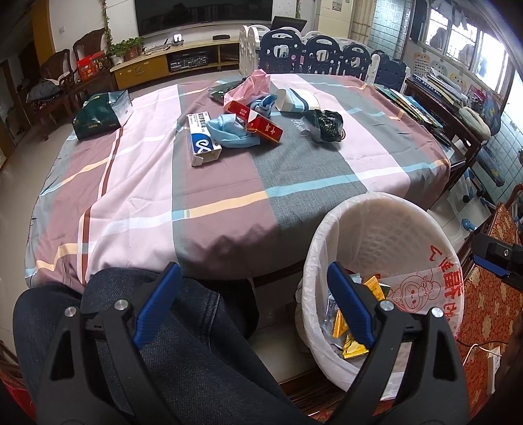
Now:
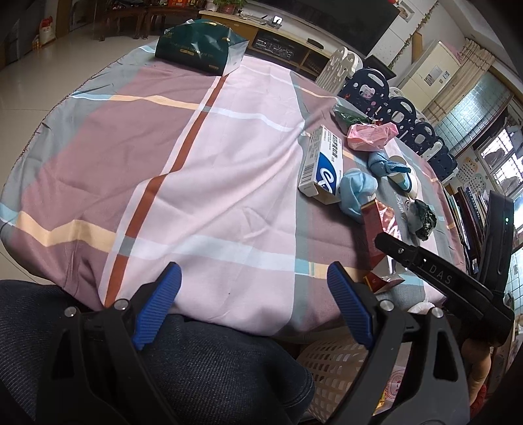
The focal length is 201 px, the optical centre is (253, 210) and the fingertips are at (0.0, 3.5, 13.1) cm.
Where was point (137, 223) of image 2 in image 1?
[86, 234]
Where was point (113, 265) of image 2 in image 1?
[81, 260]
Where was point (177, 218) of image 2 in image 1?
[104, 223]
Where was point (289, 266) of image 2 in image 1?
[168, 218]
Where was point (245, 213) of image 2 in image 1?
[130, 201]
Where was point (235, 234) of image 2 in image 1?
[126, 214]
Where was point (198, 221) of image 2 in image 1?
[112, 219]
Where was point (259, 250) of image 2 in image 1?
[147, 217]
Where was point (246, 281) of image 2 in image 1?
[140, 237]
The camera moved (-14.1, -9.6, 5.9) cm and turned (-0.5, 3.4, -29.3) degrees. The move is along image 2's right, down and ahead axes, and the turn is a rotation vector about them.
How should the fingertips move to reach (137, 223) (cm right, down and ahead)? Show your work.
In image 1: (86, 234)
Lens distortion: too large to triangulate
Depth by eye ≈ 13.0 cm
Right of the camera ≈ -8.5 cm
Down from the camera ≈ 1.0 cm
Offset = (right, down, depth) − fingertips = (-8.5, 1.0, 13.0) − (0.0, 3.5, 13.1) = (-8.5, -2.5, -0.1) cm
Between the fingers? no
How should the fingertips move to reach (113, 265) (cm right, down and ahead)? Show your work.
In image 1: (81, 260)
Lens distortion: too large to triangulate
Depth by eye ≈ 11.2 cm
Right of the camera ≈ -9.8 cm
Down from the camera ≈ 3.9 cm
Offset = (right, down, depth) − fingertips = (-9.8, 3.9, 11.2) − (0.0, 3.5, 13.1) = (-9.8, 0.4, -1.9) cm
Between the fingers? no
